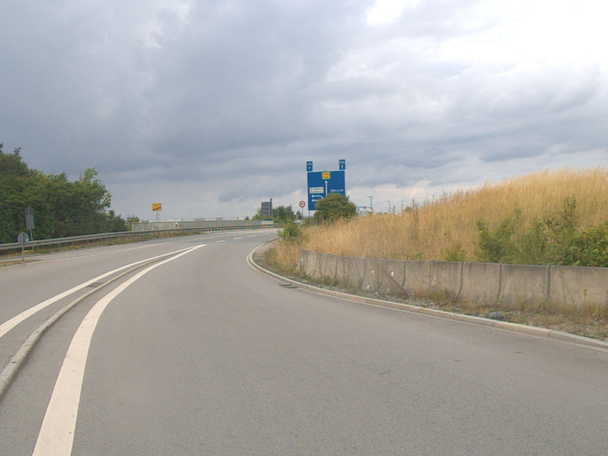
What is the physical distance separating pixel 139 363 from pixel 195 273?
16560mm

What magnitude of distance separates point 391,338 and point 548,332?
2.17 metres

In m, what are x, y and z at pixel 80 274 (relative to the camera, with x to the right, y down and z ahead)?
(-8.30, 1.63, 24.71)

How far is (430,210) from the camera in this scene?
24141 mm

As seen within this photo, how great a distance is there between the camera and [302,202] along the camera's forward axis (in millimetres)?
62605

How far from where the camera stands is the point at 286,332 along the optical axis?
31.7 feet

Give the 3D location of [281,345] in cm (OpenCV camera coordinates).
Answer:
(-29, 143, 850)

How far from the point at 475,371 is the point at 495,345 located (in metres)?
1.56

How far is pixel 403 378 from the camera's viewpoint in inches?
263

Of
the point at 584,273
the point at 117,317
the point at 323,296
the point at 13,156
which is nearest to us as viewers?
the point at 584,273

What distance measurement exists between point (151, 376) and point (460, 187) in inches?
756

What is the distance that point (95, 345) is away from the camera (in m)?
8.77

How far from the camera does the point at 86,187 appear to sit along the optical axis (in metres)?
55.6

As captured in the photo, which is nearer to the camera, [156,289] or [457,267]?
[457,267]

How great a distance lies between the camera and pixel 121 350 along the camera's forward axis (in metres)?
8.41

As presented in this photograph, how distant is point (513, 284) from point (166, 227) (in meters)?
62.6

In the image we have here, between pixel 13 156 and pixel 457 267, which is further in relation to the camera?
pixel 13 156

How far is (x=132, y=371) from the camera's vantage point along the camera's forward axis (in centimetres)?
713

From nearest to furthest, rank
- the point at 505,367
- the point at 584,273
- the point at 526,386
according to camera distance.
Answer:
1. the point at 526,386
2. the point at 505,367
3. the point at 584,273

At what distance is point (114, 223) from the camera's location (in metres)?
59.6

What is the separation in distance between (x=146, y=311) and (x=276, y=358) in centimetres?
584

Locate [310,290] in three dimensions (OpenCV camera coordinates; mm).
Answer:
(168, 1548, 17317)

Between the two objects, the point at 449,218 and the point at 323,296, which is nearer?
the point at 323,296
